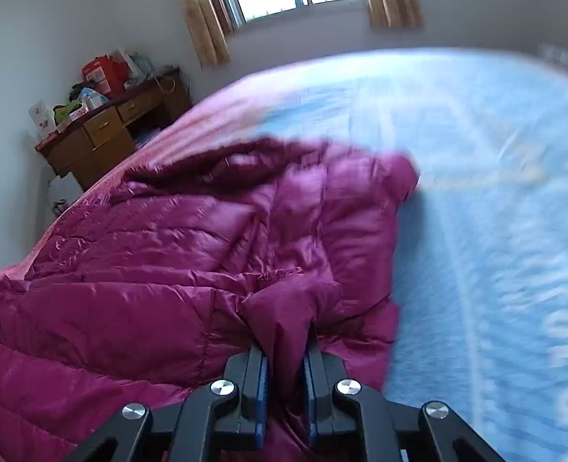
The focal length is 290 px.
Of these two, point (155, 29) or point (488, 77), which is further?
point (155, 29)

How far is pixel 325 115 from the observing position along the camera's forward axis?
0.437 meters

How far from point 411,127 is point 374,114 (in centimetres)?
7.7

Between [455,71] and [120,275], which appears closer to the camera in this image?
[120,275]

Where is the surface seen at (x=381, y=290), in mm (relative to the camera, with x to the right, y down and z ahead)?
(47, 28, 135)

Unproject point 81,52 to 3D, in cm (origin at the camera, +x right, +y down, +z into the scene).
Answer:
(-158.9, -146.2, 158.2)

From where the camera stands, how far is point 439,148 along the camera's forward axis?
27.9 cm

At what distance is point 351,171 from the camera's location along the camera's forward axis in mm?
206

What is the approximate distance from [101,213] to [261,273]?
0.239 m

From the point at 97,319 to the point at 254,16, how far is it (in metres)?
2.236

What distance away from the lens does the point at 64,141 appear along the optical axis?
130.5 cm

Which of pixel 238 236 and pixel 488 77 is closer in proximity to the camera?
pixel 238 236

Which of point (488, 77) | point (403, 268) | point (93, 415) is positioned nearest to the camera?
point (93, 415)

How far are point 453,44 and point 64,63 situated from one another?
2.700 meters

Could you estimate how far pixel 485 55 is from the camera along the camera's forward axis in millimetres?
786

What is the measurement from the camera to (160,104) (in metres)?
1.864

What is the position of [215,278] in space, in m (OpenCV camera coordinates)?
(-0.037, 0.025, 0.156)

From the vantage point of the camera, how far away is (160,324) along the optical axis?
13.4 cm

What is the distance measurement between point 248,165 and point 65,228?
263 mm

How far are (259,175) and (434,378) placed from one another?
0.210 meters

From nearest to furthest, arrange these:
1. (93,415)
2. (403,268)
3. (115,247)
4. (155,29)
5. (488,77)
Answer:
(93,415), (403,268), (115,247), (488,77), (155,29)

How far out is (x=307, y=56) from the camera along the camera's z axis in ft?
5.654

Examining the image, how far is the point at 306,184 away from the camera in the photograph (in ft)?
0.703
